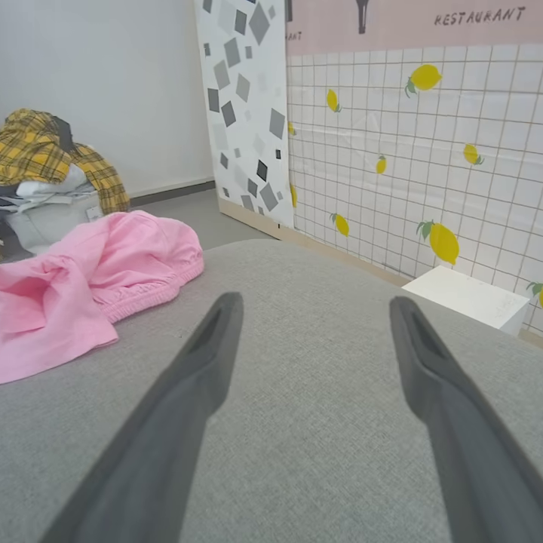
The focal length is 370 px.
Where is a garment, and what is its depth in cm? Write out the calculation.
Location: (77, 291)
Edge pixels: (37, 255), (84, 354)
Size in pixels = sqrt((84 - 37)^2 + (354 - 255)^2) = 110 px
Actual size: about 9.6 cm
Depth = focal length * actual size / size in pixels = 370 * 9.6 / 110 = 32.3 cm
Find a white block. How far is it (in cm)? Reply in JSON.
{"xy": [468, 299], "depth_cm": 78.0}
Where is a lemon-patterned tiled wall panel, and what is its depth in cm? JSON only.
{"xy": [537, 188], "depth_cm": 69.0}
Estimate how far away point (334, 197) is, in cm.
110.2
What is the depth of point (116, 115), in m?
1.627
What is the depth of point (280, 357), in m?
0.307
